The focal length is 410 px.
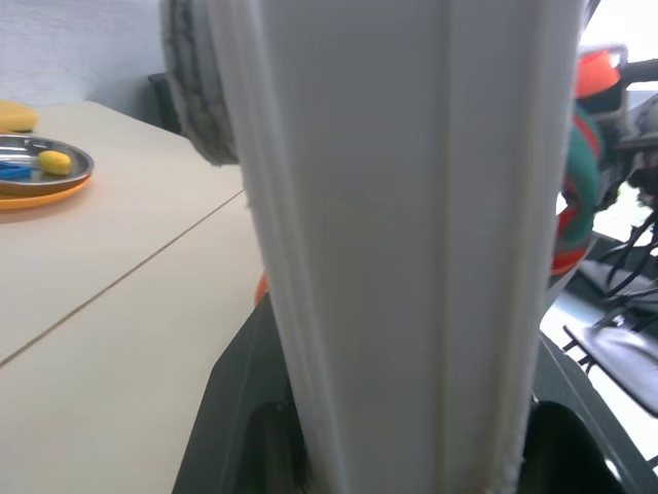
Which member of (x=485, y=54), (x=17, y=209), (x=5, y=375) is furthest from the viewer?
(x=17, y=209)

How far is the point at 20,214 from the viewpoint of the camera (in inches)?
15.05

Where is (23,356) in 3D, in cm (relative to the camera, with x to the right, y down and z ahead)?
(-20.0, 7.0, 26.1)

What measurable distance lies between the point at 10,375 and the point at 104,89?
0.737 meters

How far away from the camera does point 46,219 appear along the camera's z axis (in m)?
0.384

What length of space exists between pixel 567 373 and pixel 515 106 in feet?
0.146

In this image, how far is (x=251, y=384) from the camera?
0.062m

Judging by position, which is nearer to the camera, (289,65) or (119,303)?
(289,65)

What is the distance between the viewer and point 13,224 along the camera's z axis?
14.37 inches

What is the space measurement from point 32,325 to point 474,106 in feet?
1.089

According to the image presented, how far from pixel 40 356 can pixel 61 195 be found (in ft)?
0.719

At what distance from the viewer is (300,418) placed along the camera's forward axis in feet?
0.198

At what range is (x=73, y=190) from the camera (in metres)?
0.433

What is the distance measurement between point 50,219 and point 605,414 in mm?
453

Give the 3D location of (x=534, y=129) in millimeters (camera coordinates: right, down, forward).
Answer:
(27, -16, 53)

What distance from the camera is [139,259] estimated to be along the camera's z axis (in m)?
0.377

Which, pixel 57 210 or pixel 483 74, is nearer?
pixel 483 74

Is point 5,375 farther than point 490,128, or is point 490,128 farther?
point 5,375

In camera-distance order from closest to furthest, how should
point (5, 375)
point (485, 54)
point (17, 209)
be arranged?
point (485, 54), point (5, 375), point (17, 209)

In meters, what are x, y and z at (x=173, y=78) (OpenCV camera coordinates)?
(-0.022, -0.024, 0.056)

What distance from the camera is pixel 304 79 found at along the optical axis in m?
0.051

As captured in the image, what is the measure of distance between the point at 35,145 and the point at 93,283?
0.917 ft

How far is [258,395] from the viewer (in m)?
0.060
